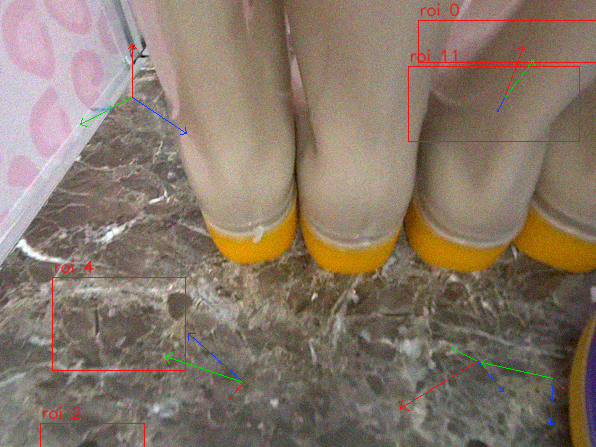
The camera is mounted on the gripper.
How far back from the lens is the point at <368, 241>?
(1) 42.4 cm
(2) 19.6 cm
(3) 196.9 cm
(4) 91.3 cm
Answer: 2
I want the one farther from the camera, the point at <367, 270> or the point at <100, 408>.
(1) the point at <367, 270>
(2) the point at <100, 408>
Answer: 1
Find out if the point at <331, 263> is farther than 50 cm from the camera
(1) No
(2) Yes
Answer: 1
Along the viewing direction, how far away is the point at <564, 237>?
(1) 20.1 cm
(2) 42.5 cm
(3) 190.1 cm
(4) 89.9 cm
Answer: 1
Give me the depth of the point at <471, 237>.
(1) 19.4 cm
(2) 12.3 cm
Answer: 1
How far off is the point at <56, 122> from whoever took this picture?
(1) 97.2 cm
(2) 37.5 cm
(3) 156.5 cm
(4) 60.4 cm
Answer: 2
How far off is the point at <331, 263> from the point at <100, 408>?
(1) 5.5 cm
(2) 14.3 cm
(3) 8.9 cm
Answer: 2
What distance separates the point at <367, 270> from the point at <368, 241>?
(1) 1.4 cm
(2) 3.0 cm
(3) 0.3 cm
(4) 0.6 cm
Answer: 2
